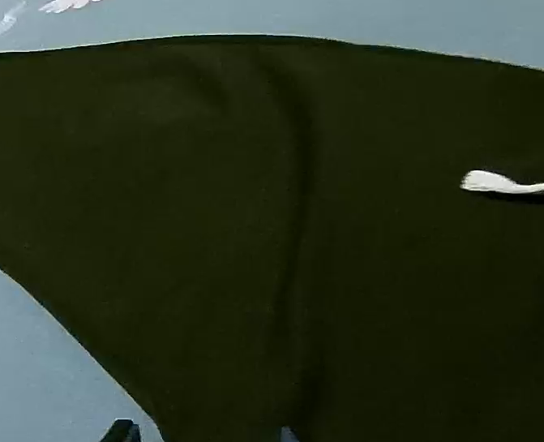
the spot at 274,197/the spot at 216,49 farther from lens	The spot at 216,49.
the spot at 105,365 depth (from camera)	9 inches.
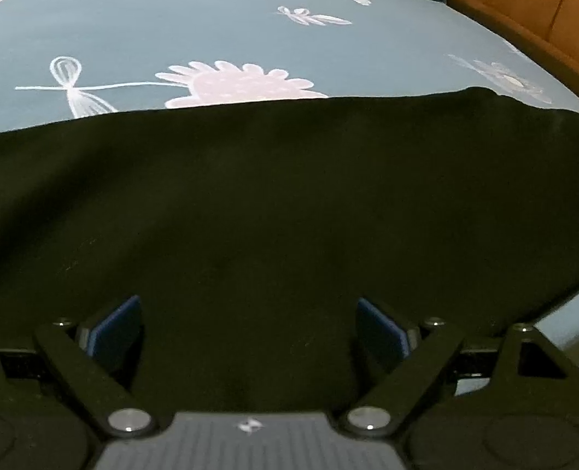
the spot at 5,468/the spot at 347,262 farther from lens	The spot at 347,262.
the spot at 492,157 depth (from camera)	14 inches.
